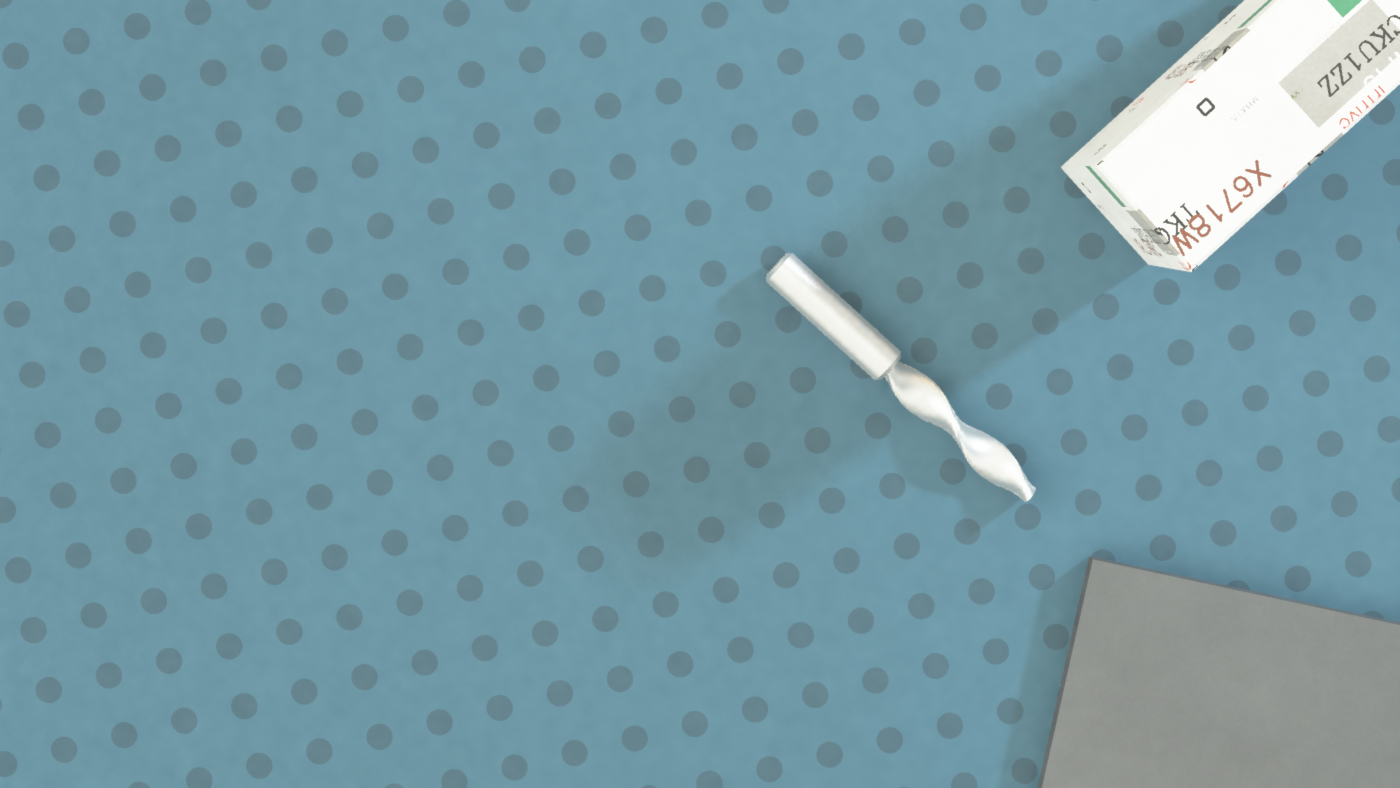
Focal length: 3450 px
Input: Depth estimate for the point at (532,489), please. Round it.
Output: 0.79m
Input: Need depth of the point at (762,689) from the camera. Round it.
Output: 0.79m
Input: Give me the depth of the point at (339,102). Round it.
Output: 0.78m
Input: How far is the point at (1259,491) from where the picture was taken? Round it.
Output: 0.79m
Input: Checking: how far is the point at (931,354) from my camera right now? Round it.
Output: 0.79m
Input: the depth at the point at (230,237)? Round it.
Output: 0.78m
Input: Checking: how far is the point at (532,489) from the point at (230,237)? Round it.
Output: 0.09m
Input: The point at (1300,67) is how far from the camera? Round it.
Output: 0.71m
